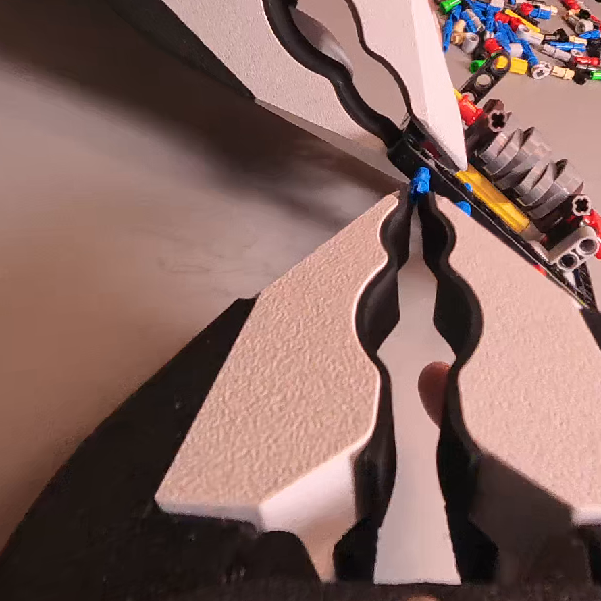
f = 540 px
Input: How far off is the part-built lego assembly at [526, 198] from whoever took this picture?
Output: around 16.3 cm
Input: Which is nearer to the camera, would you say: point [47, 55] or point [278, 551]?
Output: point [278, 551]
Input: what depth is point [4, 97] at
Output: around 22.1 cm
